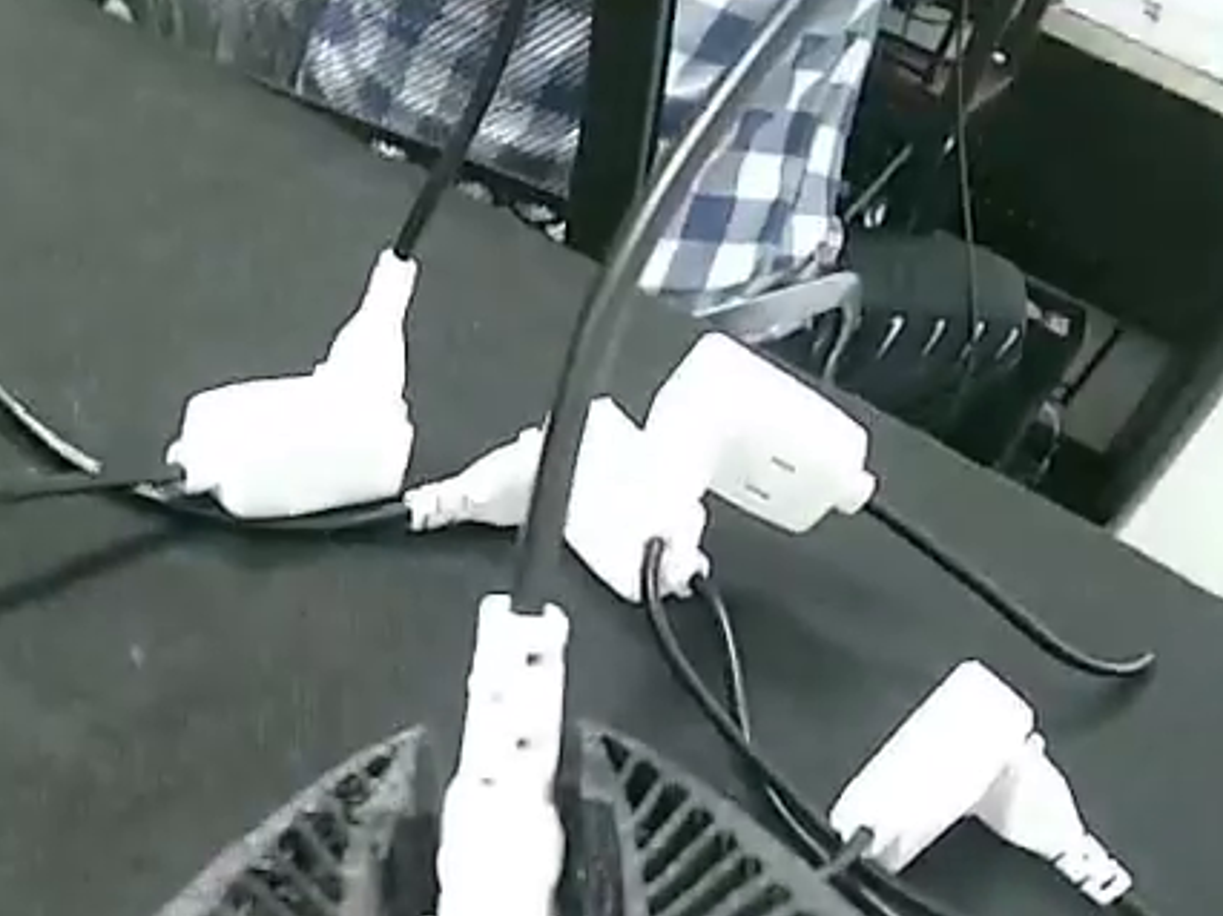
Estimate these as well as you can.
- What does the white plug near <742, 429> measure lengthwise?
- ~56 millimetres.
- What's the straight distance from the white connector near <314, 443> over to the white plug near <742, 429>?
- ~100 millimetres.
